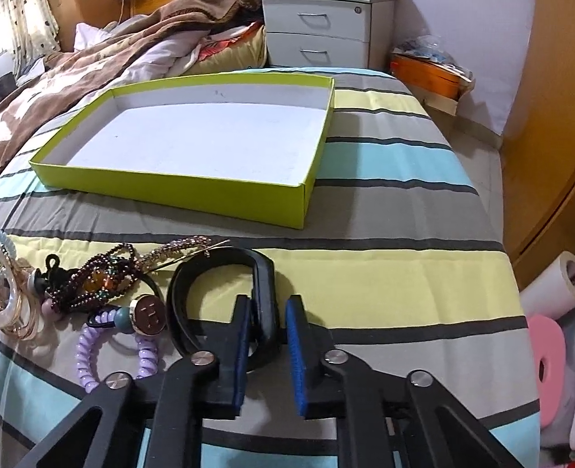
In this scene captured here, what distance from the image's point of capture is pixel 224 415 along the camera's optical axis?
0.206 ft

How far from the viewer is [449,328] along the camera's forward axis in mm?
118

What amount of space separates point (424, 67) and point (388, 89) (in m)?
0.849

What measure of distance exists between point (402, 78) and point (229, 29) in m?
0.694

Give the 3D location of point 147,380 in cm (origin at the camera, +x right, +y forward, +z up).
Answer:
(-4.1, 6.8, -4.5)

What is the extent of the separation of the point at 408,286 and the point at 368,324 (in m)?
0.031

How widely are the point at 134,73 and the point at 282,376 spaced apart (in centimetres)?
75.0

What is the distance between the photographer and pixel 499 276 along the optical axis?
0.435 feet

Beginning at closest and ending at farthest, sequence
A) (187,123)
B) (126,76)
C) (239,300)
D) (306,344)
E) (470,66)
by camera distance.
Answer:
(306,344) → (239,300) → (187,123) → (126,76) → (470,66)

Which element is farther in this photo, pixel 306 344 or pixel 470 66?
pixel 470 66

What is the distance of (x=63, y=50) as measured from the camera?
1.447m

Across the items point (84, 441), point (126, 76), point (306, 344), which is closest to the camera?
point (84, 441)

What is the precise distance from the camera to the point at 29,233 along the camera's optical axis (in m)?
0.169

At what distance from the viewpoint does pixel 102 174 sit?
16.1 centimetres

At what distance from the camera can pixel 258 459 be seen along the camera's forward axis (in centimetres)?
8.8

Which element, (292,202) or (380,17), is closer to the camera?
(292,202)

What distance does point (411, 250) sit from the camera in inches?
5.82

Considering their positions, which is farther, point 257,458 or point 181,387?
point 257,458

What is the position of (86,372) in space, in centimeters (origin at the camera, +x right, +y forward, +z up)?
(-10.2, 10.2, -7.2)

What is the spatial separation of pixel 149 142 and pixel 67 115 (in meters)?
0.282

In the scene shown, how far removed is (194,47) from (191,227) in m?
0.886

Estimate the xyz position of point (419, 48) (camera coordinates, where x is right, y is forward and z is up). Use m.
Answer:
(0.577, 0.889, 0.780)

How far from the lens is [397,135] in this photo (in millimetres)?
216
